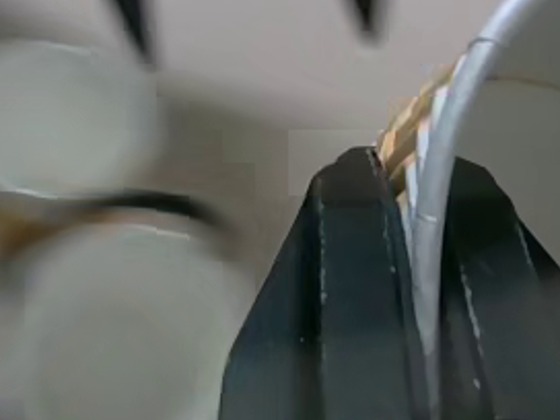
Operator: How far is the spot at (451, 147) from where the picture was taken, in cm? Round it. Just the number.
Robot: 7
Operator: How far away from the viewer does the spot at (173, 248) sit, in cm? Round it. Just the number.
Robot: 25
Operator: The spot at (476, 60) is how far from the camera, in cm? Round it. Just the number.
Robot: 7
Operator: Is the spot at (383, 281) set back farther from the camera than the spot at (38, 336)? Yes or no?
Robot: no
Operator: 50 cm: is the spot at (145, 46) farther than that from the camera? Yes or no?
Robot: no
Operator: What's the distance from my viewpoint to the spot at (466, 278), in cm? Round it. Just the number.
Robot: 7
